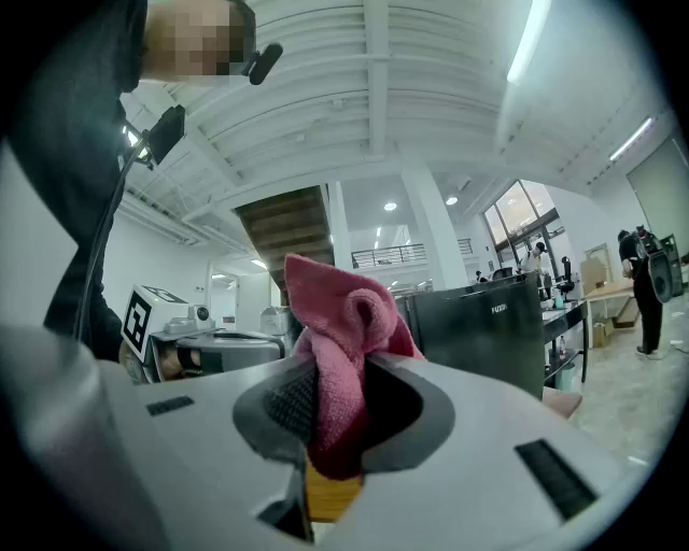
Tell me the distance from the viewpoint to pixel (x=278, y=200). Give it in m. Answer: 2.03 m or so.
For this image, determine the depth of pixel (x=325, y=380). Give it in m. Answer: 0.08 m.
Let me know the depth of pixel (x=376, y=131). Give it in m. Answer: About 1.24 m.
Please identify which of pixel (x=311, y=208) and pixel (x=397, y=172) is nearest the camera. Answer: Should be pixel (x=397, y=172).
Guess how far pixel (x=261, y=133) is from the lens. Give it in m. Answer: It's 1.22 m away.
Tell me the distance from the viewpoint to pixel (x=307, y=169). Give it in m. Answer: I'd say 1.56 m.
Please determine how far apart pixel (x=261, y=133) and pixel (x=278, y=200) are. Give it in m. Answer: About 0.90 m apart.
How far off is pixel (x=325, y=380) from pixel (x=311, y=208) in m? Answer: Roughly 2.37 m.
